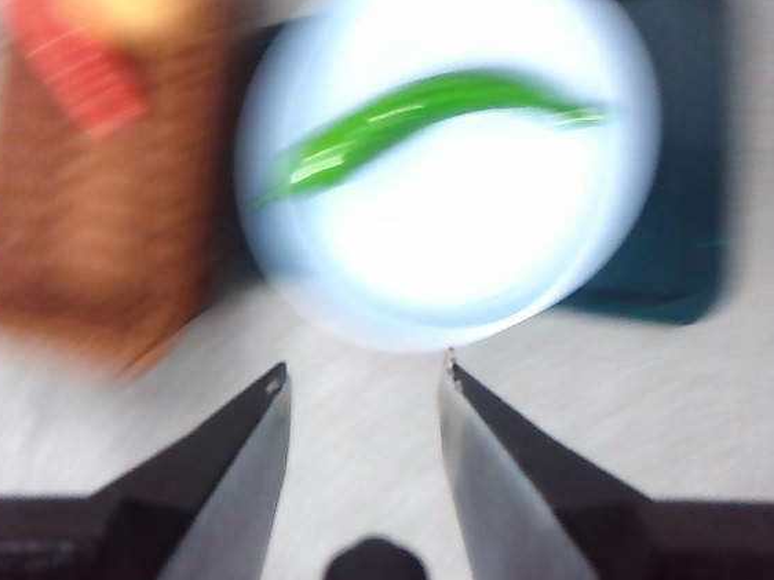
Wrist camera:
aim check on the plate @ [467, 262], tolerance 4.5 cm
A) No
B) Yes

A

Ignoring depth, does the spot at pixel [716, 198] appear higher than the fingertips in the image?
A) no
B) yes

B

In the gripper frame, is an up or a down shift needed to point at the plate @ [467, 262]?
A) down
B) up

A

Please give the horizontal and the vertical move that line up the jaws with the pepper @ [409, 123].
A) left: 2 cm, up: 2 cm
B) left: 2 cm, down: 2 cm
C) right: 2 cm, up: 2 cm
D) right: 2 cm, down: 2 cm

C

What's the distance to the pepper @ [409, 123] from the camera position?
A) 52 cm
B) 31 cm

B

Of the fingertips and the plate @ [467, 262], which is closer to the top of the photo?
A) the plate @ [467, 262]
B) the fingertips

A

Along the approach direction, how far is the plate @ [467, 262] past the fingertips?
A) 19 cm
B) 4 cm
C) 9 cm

A

